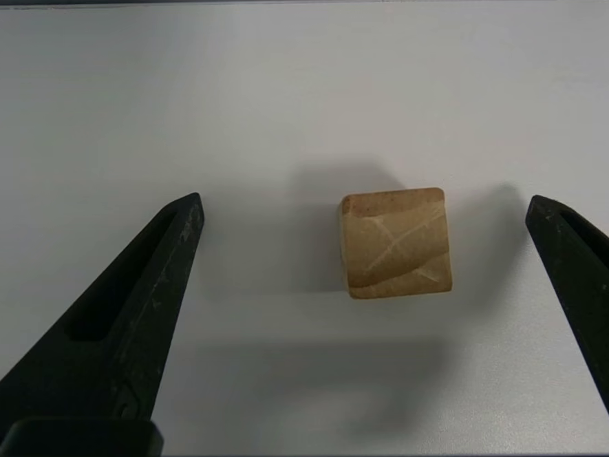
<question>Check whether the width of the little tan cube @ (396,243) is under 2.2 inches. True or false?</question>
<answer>true</answer>
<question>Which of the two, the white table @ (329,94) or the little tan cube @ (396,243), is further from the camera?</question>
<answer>white table</answer>
